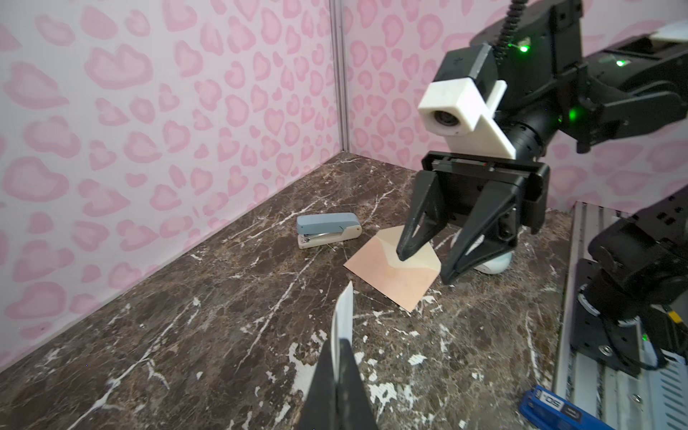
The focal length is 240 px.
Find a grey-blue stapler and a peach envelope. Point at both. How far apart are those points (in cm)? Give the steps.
Grey-blue stapler: pixel (327, 229), depth ≈ 54.7 cm
Peach envelope: pixel (386, 282), depth ≈ 47.3 cm
Offset across the image ≈ 15.2 cm
Depth offset = 54.7 − 47.3 = 7.4 cm
Straight-line distance = √(offset across the image² + depth offset²) = √(15.2² + 7.4²) = 16.9 cm
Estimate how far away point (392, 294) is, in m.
0.452
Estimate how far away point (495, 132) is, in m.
0.174
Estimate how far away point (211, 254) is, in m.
0.582
